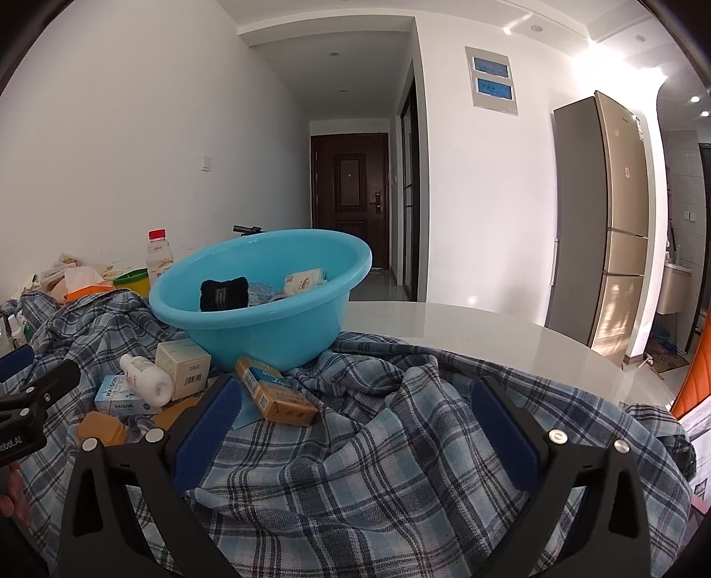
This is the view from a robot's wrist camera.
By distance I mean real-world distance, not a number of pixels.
Question: How far is pixel <329, 448> to pixel <166, 258>?
Answer: Taking depth into account, pixel <329, 448> and pixel <166, 258> are 0.51m apart.

Question: What's the distance from my viewpoint to pixel <341, 101>?
Answer: In camera coordinates, pixel <341, 101> has a depth of 2.91m.

Question: Quick one: pixel <166, 258> or pixel <537, 270>, which is farther out from the camera?
Answer: In this photo, of pixel <537, 270> and pixel <166, 258>, the more distant one is pixel <537, 270>.

Question: How far away does pixel <388, 291> sit from the point where this was shot?
Answer: The estimated depth of pixel <388, 291> from the camera is 3.30m.

Question: Is the distance from the camera to pixel <501, 292> smaller than the distance from the camera to pixel <145, 224>?
Answer: no

